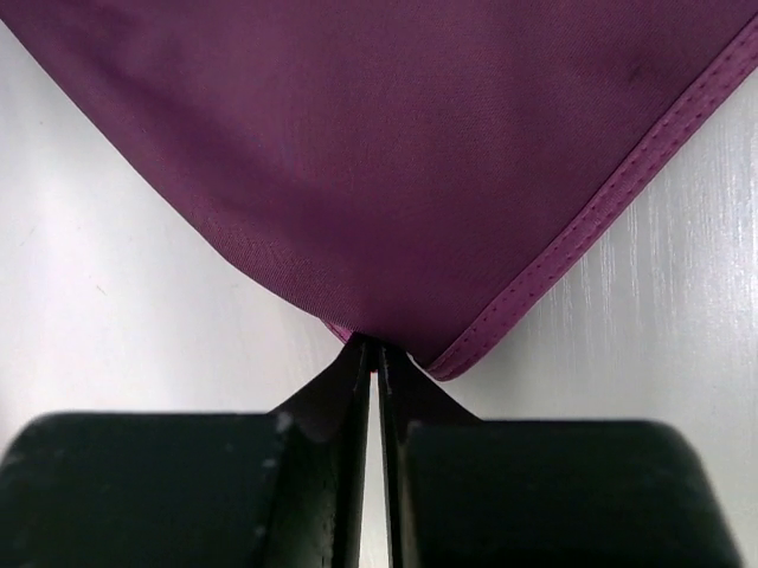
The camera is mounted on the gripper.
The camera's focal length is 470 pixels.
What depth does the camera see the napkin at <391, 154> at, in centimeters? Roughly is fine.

13 cm.

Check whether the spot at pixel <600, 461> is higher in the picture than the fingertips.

No.

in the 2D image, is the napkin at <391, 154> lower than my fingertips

No.

